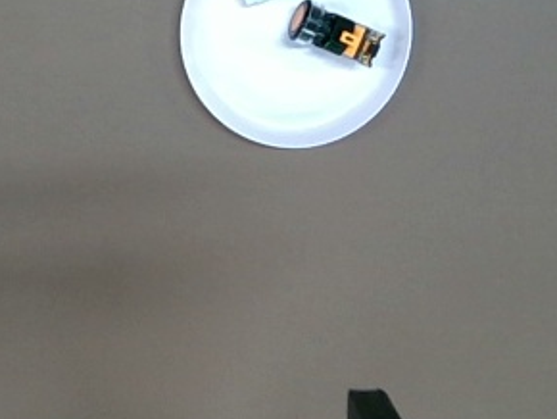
**Question:** I want to know how far the spot at (450, 300) is from the camera.
1) 136cm 2) 34cm 3) 68cm
**Answer:** 3)

**Question:** Depth reading at the spot at (231, 41)?
1) 60cm 2) 31cm
**Answer:** 1)

**Question:** How far is the spot at (492, 131) from me, looking through this camera?
1) 65cm 2) 115cm
**Answer:** 1)

**Question:** How far would I have to move to get from the spot at (54, 125) to the spot at (492, 131) in a straight line?
1) 19cm 2) 37cm 3) 10cm
**Answer:** 2)

**Question:** What's the range from the camera to the spot at (519, 185)?
1) 66cm 2) 121cm
**Answer:** 1)

**Question:** the depth at the spot at (87, 225)?
1) 63cm 2) 115cm 3) 385cm 4) 211cm
**Answer:** 1)

